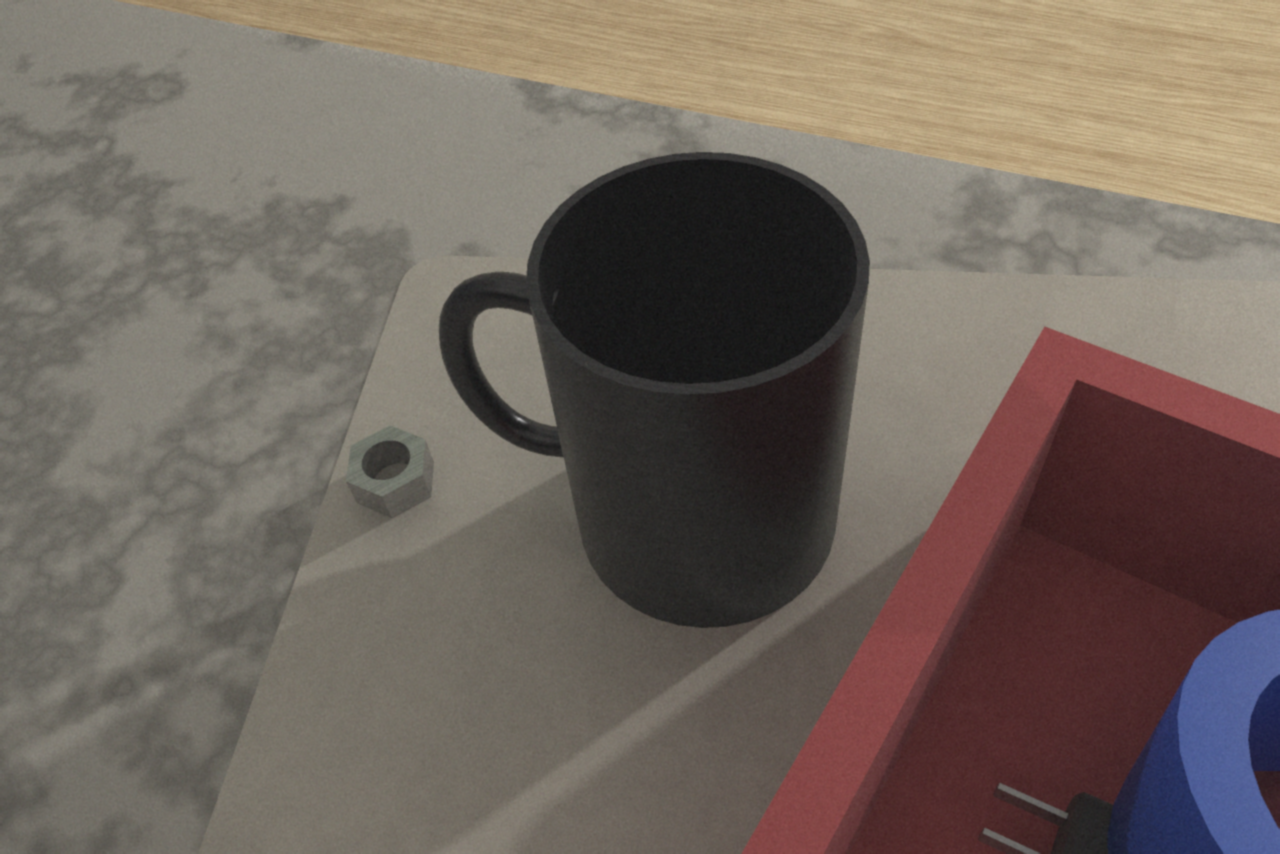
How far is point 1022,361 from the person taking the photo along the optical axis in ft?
1.263

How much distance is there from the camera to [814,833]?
0.218 meters

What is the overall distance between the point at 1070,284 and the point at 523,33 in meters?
1.871

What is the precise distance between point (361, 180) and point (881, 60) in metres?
1.678

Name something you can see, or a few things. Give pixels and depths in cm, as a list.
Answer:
- nut (383, 456): 37.2 cm

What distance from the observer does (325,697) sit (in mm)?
325

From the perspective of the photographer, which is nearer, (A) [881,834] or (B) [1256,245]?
(A) [881,834]

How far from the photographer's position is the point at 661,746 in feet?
1.013

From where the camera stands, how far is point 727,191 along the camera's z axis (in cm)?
29.7

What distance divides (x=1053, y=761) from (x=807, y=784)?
107 millimetres

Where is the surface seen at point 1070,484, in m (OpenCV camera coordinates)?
(0.126, 0.017, 0.314)

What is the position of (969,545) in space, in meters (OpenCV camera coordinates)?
(0.078, 0.028, 0.256)

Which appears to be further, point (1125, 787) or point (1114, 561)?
point (1114, 561)

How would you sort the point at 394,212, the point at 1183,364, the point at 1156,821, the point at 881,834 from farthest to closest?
the point at 394,212 > the point at 1183,364 > the point at 881,834 > the point at 1156,821

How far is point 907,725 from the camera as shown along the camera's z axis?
0.273 metres

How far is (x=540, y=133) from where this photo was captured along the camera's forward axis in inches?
19.15

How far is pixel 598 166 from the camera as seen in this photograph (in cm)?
46.9

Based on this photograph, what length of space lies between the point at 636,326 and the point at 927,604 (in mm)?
132
